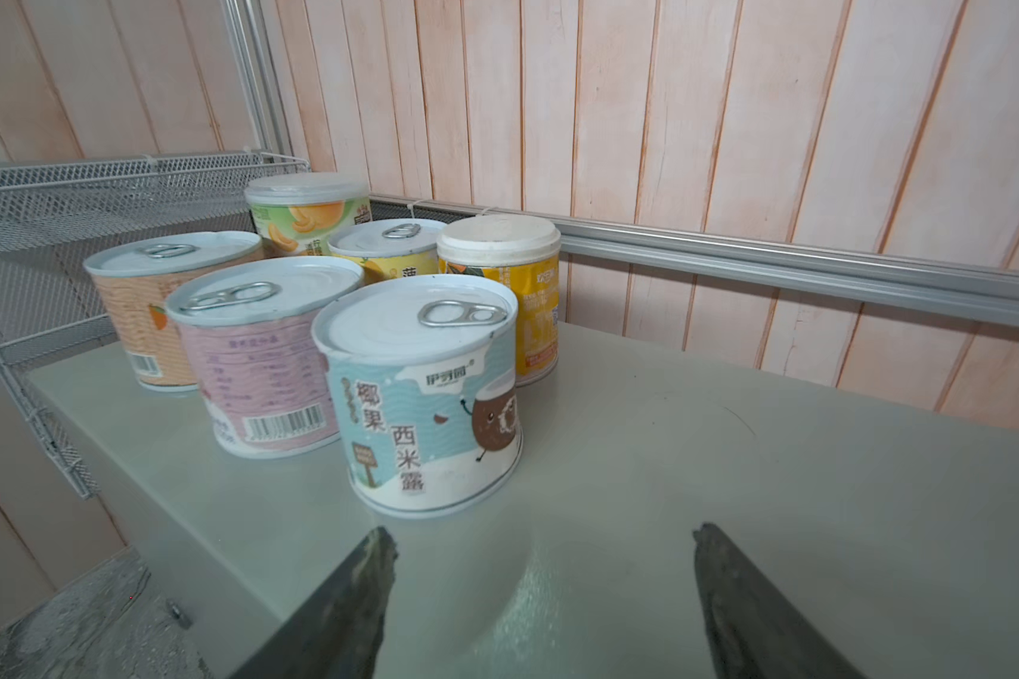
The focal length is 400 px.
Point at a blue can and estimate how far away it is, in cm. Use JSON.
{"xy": [424, 394], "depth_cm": 12.8}
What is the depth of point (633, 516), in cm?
14.7
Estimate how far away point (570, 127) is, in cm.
42.1
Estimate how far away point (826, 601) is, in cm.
12.1
